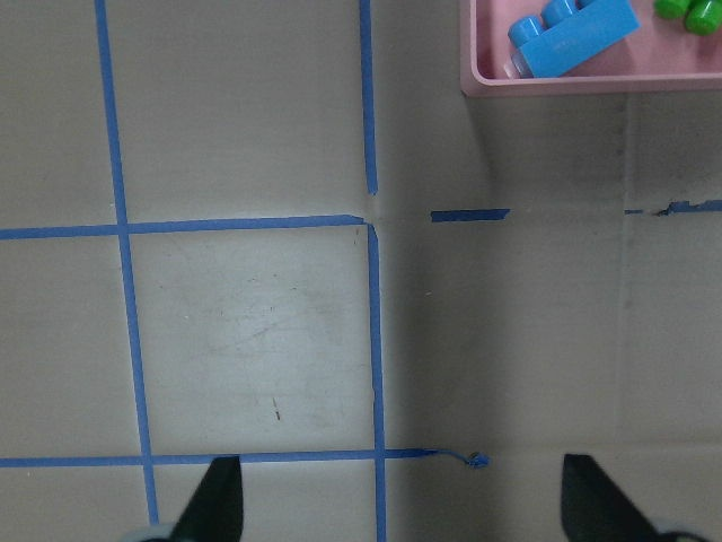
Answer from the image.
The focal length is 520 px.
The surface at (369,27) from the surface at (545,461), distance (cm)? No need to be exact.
approx 45 cm

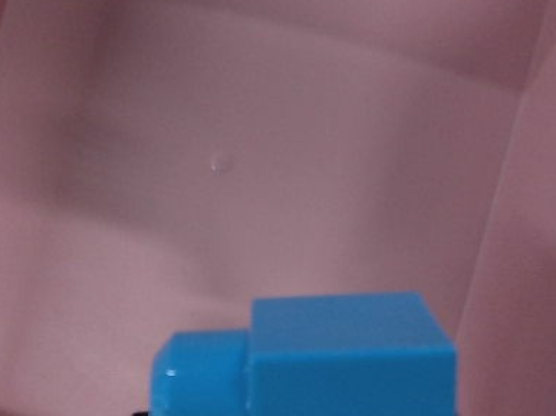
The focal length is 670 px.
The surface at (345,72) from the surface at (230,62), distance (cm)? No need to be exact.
approx 5 cm

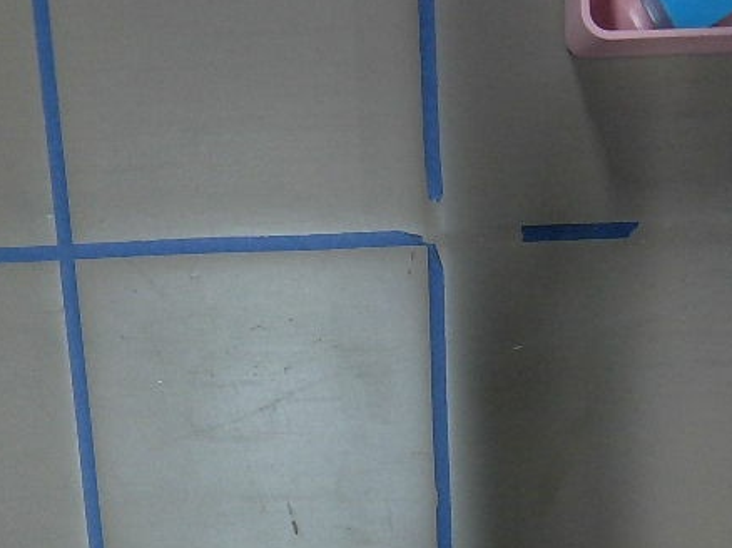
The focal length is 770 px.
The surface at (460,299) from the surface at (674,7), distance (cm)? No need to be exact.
approx 21 cm

